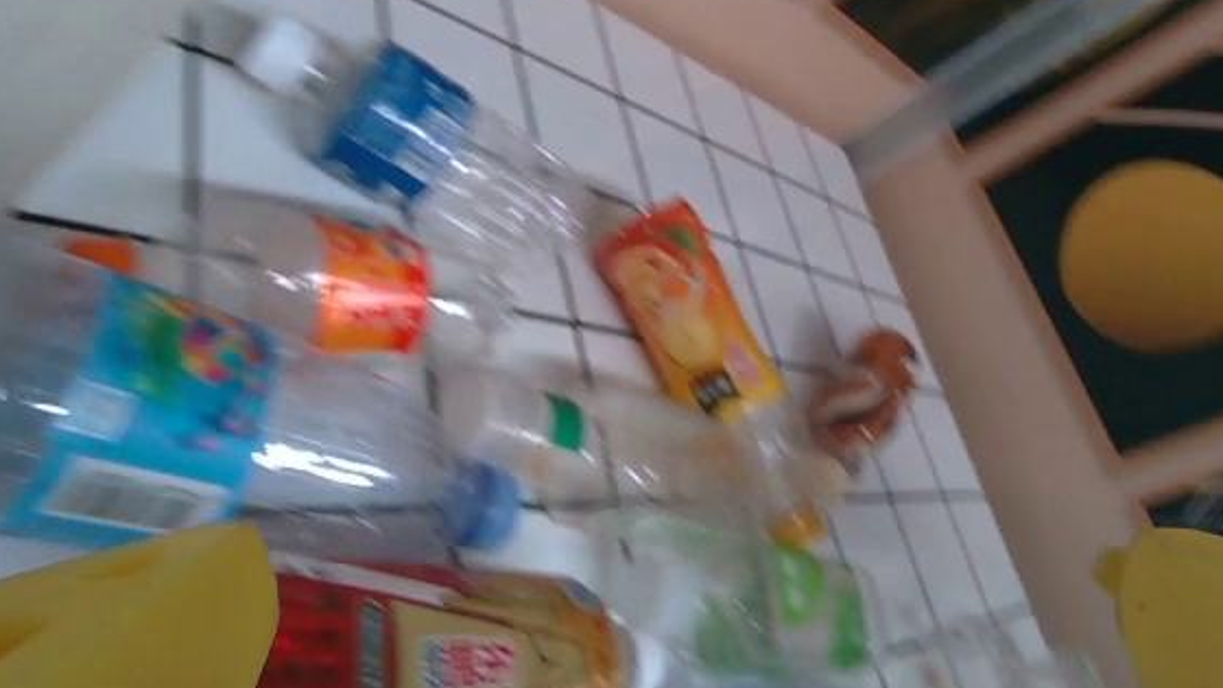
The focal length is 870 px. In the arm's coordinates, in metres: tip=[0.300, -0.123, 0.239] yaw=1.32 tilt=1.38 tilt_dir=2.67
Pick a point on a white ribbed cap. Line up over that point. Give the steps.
White ribbed cap: at (282, 53)
Where the gripper would land: below the image
Offset right in the image ~ -0.046 m
Offset up in the image ~ 0.264 m
Image right, in the arm's axes = (cos(yaw), sin(yaw)) = (cos(1.32), sin(1.32)) = (0.248, 0.969)
Image up, in the arm's axes = (-sin(yaw), cos(yaw)) = (-0.969, 0.248)
Move = offset right * image right + offset up * image up = -0.046 * (0.248, 0.969) + 0.264 * (-0.969, 0.248) = (-0.267, 0.021) m
Target = tip + move = (0.300, -0.123) + (-0.267, 0.021) = (0.033, -0.102) m
Distance to move = sqrt((-0.267)**2 + 0.021**2) = 0.268 m
Already lined up (within 0.02 m)? 0.268 >= 0.02, so no
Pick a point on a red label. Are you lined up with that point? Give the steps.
Red label: at (374, 282)
Where the gripper would land: below the image
Offset right in the image ~ 0.019 m
Offset up in the image ~ 0.173 m
Image right, in the arm's axes = (cos(yaw), sin(yaw)) = (cos(1.32), sin(1.32)) = (0.248, 0.969)
Image up, in the arm's axes = (-sin(yaw), cos(yaw)) = (-0.969, 0.248)
Move = offset right * image right + offset up * image up = 0.019 * (0.248, 0.969) + 0.173 * (-0.969, 0.248) = (-0.163, 0.061) m
Target = tip + move = (0.300, -0.123) + (-0.163, 0.061) = (0.137, -0.062) m
Distance to move = sqrt((-0.163)**2 + 0.061**2) = 0.174 m
Lined up (within 0.02 m)? 0.174 >= 0.02, so no
